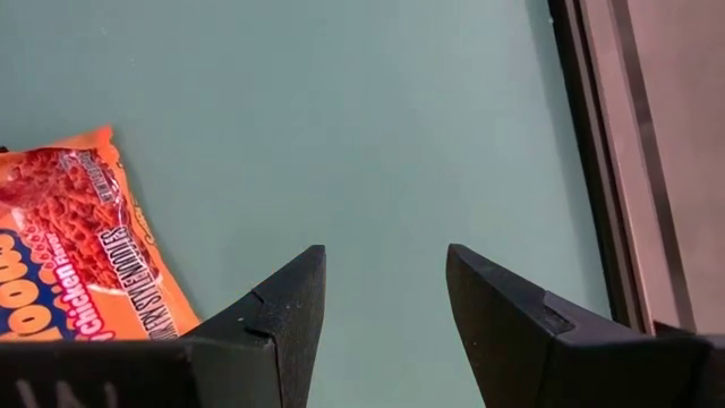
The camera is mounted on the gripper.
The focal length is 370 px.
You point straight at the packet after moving 150 millimetres to the left and 49 millimetres down.
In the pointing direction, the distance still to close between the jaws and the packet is 64 millimetres.
